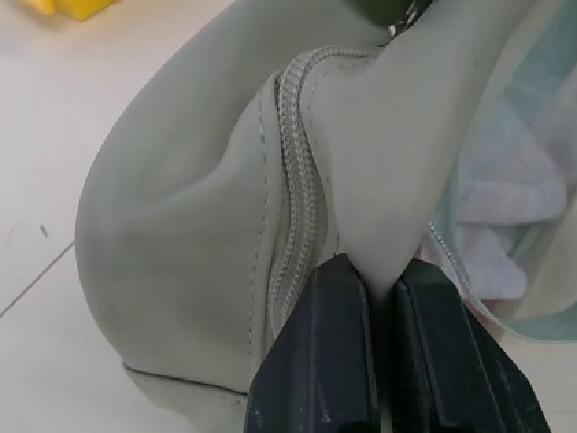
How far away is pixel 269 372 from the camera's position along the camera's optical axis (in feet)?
0.219

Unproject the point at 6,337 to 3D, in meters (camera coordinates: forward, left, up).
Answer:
(0.265, 0.135, -0.058)

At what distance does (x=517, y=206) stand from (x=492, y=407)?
0.185m

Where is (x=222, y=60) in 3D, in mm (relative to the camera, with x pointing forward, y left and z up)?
(121, 14, 34)

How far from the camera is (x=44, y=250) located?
29.5cm

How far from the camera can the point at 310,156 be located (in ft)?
0.330

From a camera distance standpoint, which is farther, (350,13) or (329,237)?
(350,13)

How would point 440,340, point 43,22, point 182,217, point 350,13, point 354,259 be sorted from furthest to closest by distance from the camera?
point 43,22
point 350,13
point 182,217
point 354,259
point 440,340

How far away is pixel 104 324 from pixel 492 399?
0.100 meters

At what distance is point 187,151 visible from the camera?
11.3cm

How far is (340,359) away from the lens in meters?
0.064

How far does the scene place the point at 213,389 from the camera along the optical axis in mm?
146

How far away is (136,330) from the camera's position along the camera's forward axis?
0.132 metres

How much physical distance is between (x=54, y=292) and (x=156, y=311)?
0.175 m

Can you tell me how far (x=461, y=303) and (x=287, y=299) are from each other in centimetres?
4.4

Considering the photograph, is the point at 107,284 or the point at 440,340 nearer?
the point at 440,340

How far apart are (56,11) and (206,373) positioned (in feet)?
1.318

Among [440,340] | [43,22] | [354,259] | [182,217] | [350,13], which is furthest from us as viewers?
[43,22]

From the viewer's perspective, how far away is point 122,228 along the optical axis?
0.114 meters

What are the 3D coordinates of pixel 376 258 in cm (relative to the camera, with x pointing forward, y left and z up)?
(8.5, -1.4, -0.7)

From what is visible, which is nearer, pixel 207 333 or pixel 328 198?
pixel 328 198

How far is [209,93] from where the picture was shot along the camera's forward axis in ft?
0.384
